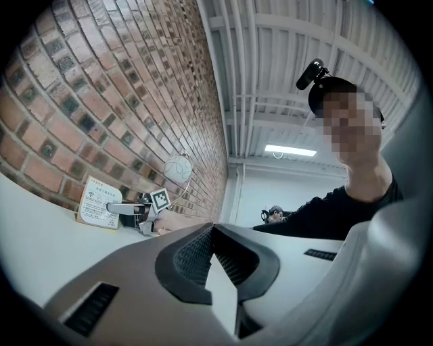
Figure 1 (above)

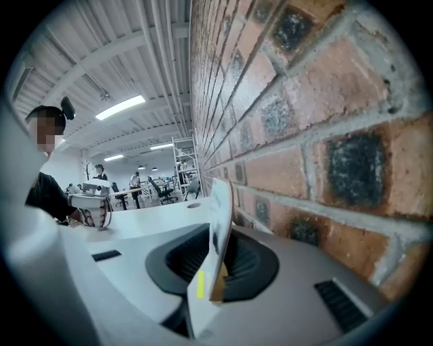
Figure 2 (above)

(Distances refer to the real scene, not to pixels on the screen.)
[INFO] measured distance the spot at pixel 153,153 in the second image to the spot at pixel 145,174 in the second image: 1.01 m.
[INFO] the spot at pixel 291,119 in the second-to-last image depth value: 1.65 m.
